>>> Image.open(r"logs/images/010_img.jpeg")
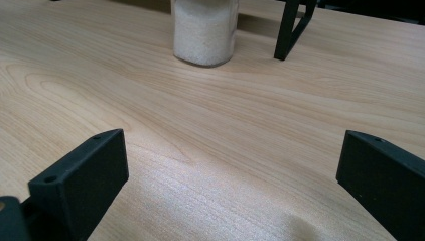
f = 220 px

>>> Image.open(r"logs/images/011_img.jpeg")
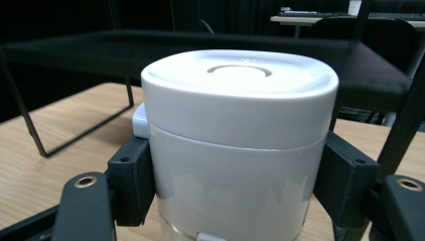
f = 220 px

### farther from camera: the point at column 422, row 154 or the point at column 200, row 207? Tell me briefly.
The point at column 422, row 154 is further away.

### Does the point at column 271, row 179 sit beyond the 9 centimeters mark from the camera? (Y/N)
N

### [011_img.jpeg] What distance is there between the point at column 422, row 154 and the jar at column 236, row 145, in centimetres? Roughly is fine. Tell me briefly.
Around 46 centimeters, point to point.

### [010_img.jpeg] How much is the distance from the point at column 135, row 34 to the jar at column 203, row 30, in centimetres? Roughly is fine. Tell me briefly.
Best guess: 18 centimeters.

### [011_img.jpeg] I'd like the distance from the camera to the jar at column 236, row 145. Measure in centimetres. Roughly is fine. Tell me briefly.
6 centimeters, roughly.

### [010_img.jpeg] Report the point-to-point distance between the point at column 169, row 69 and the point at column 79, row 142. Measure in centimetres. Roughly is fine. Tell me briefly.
The distance is about 15 centimeters.

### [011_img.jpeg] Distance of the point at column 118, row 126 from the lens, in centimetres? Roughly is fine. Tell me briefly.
The camera is 45 centimeters from the point at column 118, row 126.

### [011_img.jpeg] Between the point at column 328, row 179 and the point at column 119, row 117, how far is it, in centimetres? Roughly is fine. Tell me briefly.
About 47 centimeters.

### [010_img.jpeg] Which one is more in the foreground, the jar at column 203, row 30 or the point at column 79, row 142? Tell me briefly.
The point at column 79, row 142 is closer.

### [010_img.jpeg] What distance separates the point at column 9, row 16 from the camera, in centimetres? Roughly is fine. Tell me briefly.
It's about 41 centimeters away.

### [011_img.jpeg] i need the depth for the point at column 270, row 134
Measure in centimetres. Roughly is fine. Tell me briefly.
6 centimeters from the camera.

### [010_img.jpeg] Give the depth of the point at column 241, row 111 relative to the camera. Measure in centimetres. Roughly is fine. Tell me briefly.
I'd say 24 centimeters.

